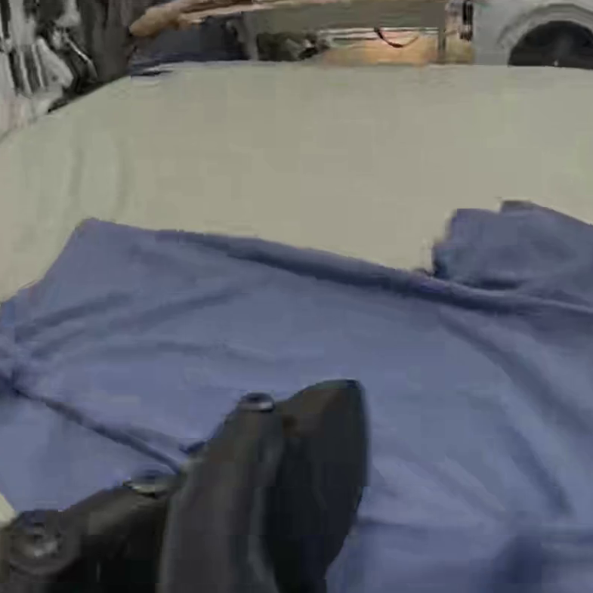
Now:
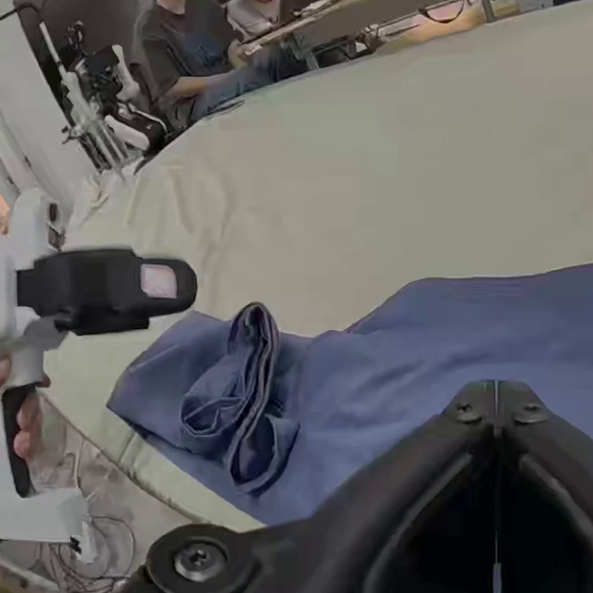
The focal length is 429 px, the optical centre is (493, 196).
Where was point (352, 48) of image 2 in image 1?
[296, 45]
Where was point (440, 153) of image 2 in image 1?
[357, 209]
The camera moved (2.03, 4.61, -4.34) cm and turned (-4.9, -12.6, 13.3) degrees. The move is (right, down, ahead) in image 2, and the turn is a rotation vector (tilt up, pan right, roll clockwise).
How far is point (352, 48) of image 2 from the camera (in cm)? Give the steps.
Match in image 1: (296, 45)
Lens distortion: too large to triangulate
Depth by eye ≈ 181.3 cm
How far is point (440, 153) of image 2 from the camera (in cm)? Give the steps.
Match in image 1: (357, 209)
Lens distortion: small
Without the rotation = (357, 209) rotated by (4.9, 12.6, -13.3) degrees = (457, 192)
Shift in y = 192 - 153 = 39 px
Pixels from centre = 192 - 196 = -4 px
Depth = (focal length · move down - pixels from centre · move ahead) / shift = (429 · 4.61 - (-4) · (-4.34)) / 39 = (1977.69 - 17.36) / 39 = 1960.33 / 39 = 50.3 cm
